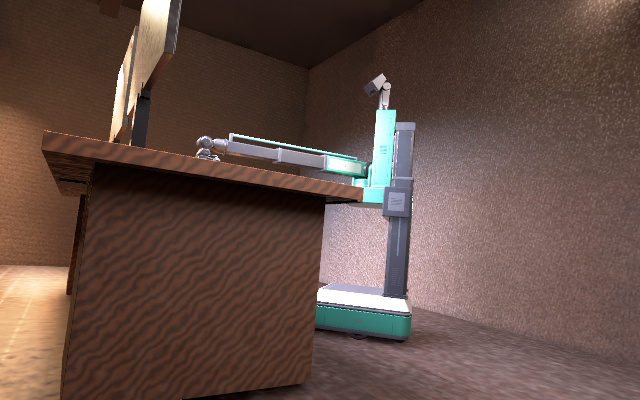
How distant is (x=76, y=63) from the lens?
14.246 feet

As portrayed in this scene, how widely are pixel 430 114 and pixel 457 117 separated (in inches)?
12.92

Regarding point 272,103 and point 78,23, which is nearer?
point 78,23

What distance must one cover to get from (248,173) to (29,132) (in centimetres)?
400.9

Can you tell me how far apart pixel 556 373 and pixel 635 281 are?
0.82m

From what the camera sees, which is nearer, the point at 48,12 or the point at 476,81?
the point at 476,81

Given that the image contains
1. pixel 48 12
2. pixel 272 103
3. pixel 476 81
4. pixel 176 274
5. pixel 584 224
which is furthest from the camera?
pixel 272 103

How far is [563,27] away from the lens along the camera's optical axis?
2.77 m

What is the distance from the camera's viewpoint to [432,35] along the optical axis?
12.588ft

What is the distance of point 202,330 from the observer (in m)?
1.23

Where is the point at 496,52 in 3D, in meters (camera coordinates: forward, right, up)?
(3.201, 1.416, 1.184)

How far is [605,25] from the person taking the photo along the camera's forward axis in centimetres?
253.8

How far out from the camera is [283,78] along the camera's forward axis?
5.68 m

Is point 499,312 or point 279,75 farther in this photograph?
point 279,75

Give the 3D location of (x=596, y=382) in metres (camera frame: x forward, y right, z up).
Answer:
(1.804, 1.250, -0.825)

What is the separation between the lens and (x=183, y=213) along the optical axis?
121.6 centimetres

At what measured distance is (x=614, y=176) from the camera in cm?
238.9

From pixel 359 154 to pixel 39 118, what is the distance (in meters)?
3.42

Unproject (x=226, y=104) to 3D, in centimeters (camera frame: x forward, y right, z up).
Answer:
(522.4, -122.4, 125.1)

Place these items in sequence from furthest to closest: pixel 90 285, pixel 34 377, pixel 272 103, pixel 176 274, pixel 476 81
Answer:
pixel 272 103 → pixel 476 81 → pixel 34 377 → pixel 176 274 → pixel 90 285

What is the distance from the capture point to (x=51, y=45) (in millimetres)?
4227

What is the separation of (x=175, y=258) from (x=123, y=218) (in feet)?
0.61

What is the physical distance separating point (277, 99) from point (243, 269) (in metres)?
4.63
